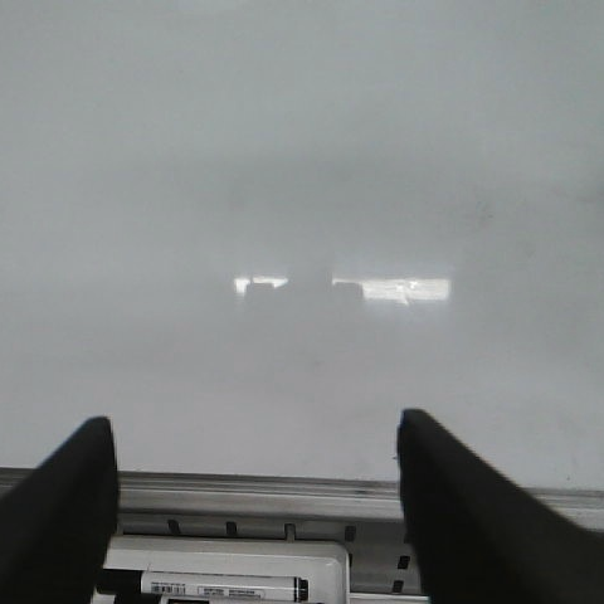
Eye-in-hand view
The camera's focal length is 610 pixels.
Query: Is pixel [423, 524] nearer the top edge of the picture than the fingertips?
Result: no
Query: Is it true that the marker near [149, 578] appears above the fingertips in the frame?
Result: no
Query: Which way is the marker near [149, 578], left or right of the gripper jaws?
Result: left
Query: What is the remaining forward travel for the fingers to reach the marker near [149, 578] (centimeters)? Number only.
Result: 22.9
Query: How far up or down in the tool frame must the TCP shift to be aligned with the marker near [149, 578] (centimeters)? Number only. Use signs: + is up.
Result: -26.2
